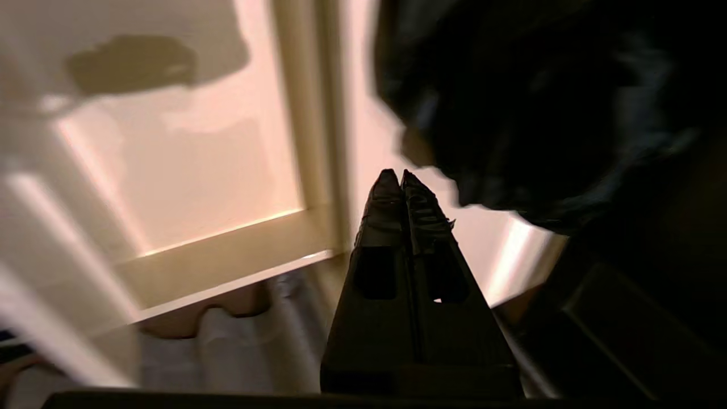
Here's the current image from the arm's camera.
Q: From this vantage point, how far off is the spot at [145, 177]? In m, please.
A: about 0.305 m
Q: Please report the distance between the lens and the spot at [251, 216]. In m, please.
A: about 0.375 m
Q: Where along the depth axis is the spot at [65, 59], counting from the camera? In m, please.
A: about 0.233 m
